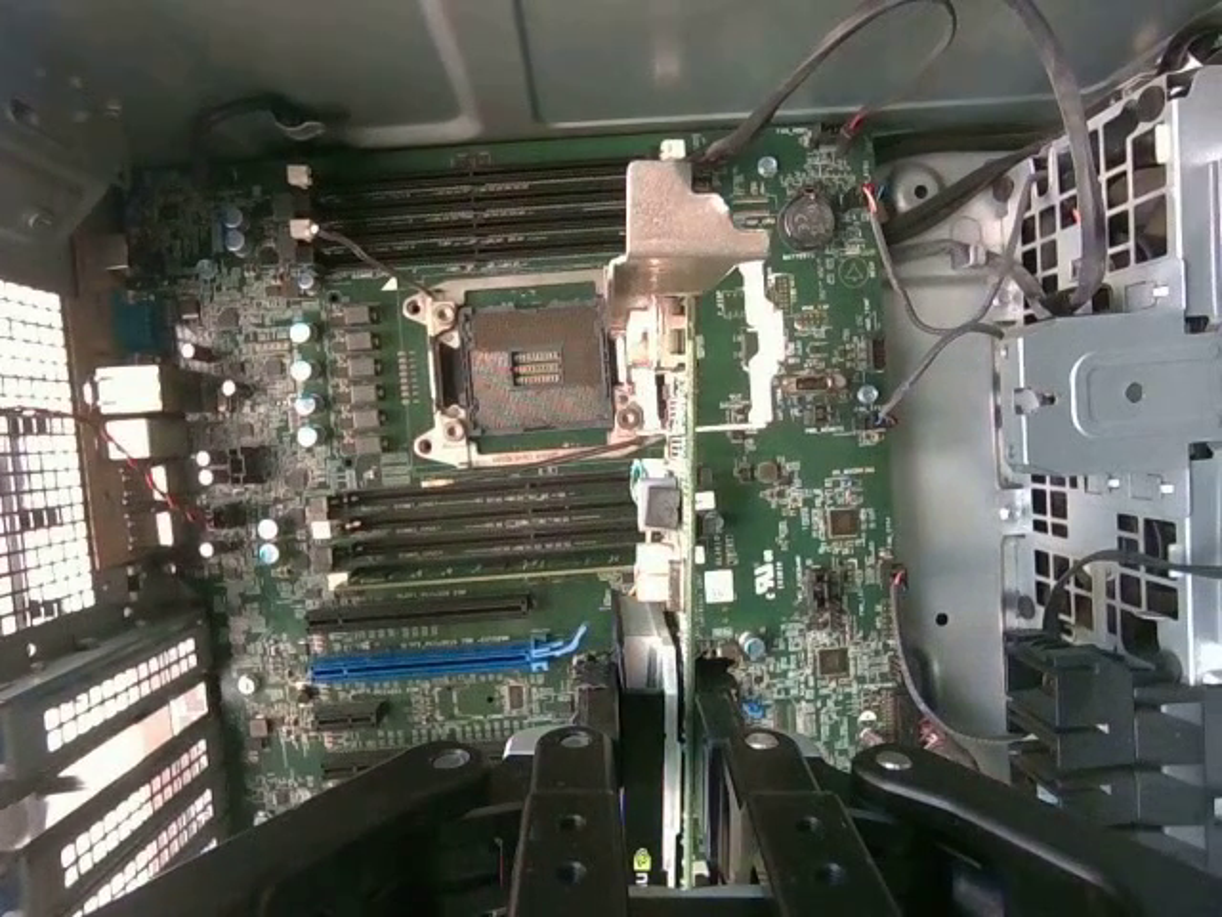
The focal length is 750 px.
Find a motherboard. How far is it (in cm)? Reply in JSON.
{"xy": [443, 457], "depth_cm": 30.6}
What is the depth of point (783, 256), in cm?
30.6
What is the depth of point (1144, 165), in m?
0.247
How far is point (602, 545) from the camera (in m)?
0.307
